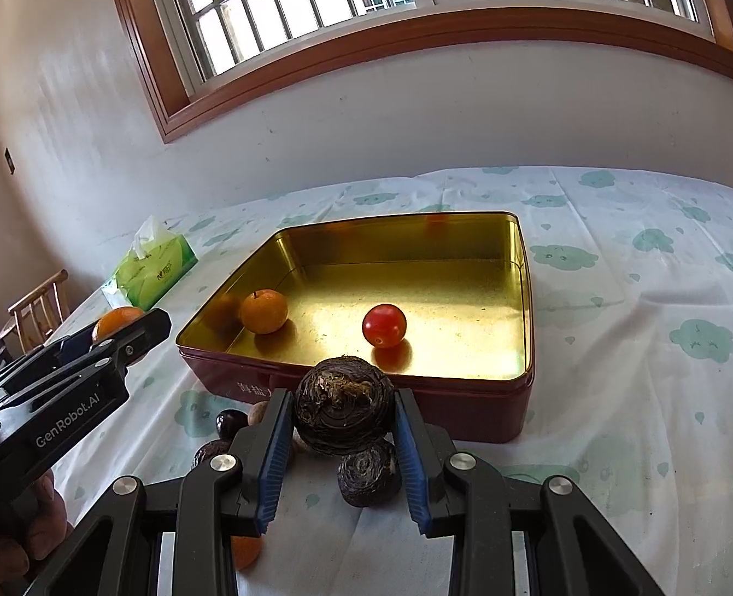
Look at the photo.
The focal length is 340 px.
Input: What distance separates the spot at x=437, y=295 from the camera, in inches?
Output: About 10.6 in
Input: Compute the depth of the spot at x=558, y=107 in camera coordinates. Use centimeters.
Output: About 46.8 cm
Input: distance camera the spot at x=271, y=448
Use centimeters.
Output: About 8.4 cm
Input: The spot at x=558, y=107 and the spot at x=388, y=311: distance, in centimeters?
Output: About 54.8 cm
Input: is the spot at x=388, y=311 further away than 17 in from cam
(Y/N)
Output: N
